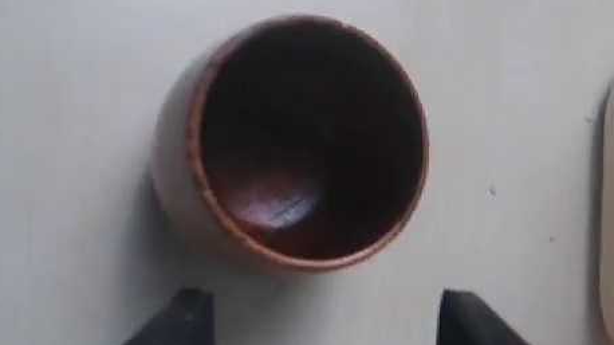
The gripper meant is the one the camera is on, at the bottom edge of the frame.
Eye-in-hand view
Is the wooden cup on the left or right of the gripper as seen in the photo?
Left
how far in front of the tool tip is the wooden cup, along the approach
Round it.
12 cm
